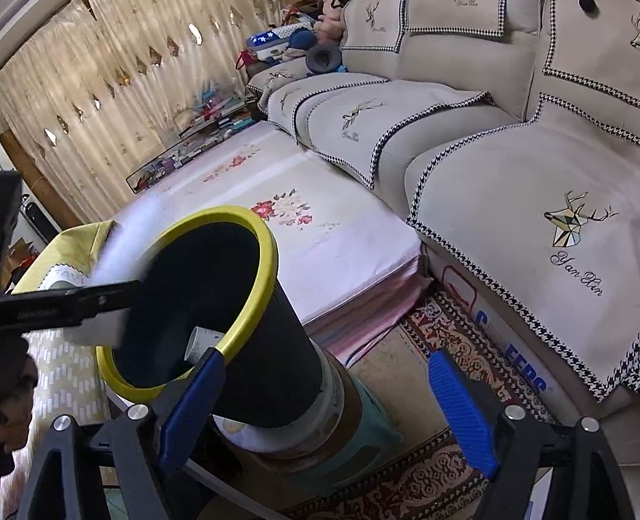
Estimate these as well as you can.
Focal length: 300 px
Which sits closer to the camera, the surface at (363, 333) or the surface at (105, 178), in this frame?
The surface at (363, 333)
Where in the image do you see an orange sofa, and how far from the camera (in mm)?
No orange sofa in view
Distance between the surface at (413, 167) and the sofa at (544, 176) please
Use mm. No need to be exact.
325 mm
